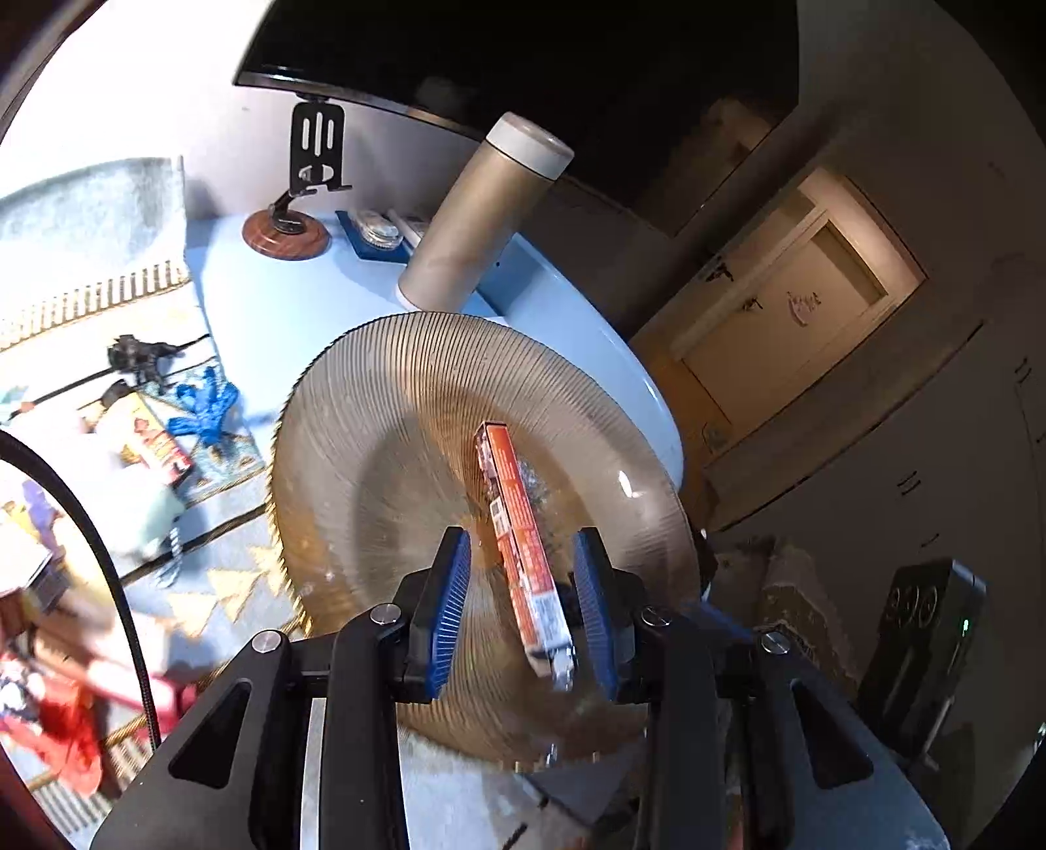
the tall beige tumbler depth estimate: 293 millimeters.
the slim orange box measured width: 27 millimeters.
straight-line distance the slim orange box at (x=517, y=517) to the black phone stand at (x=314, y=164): 342 millimeters.
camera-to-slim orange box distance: 250 millimeters.
